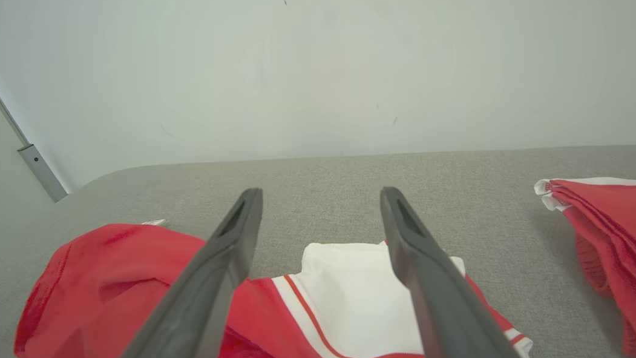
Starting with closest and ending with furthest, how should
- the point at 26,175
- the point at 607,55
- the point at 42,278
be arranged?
the point at 42,278 < the point at 607,55 < the point at 26,175

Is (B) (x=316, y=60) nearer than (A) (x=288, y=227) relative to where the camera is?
No

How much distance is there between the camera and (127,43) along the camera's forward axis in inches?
25.12

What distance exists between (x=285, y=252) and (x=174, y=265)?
0.319 feet

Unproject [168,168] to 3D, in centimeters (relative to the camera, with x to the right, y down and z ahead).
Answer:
(-27.8, -2.1, 55.8)

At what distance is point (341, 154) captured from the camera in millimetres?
641

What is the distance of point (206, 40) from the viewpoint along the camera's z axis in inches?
23.18

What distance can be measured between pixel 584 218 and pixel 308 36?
48.8cm

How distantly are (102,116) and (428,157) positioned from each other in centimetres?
81.6

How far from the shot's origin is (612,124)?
46.9 centimetres

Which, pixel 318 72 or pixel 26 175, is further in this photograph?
pixel 26 175

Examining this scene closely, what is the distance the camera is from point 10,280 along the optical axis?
34.8cm

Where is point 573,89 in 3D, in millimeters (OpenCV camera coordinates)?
(429, -150, 460)

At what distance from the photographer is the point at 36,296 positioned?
28.1 centimetres

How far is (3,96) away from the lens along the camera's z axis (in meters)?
0.819

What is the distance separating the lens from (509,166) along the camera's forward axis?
1.182ft

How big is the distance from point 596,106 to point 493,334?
61.7 cm

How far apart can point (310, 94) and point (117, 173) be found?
16.49 inches

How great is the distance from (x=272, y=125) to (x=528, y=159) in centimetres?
47.8

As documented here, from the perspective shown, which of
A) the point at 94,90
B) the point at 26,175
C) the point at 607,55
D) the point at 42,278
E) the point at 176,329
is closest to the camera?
the point at 176,329

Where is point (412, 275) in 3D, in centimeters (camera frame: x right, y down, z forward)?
(2.4, 2.5, 7.7)

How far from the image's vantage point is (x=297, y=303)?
20.2 cm

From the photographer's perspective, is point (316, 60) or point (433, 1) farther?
point (316, 60)
